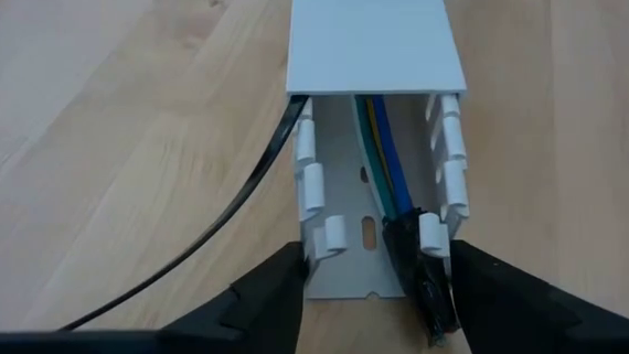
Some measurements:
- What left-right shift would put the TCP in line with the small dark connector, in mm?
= right 11
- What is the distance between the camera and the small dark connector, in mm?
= 109
